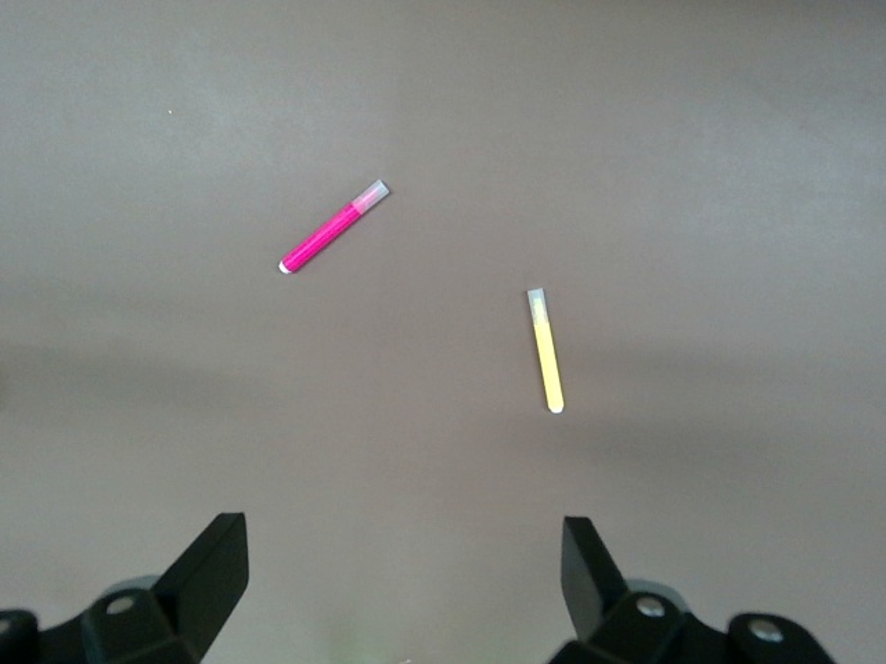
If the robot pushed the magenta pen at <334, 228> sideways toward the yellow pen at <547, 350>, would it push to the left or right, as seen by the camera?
Right
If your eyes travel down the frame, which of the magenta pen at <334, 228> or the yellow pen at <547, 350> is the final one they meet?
The yellow pen
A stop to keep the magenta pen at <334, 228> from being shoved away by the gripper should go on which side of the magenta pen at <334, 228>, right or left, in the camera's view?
Left
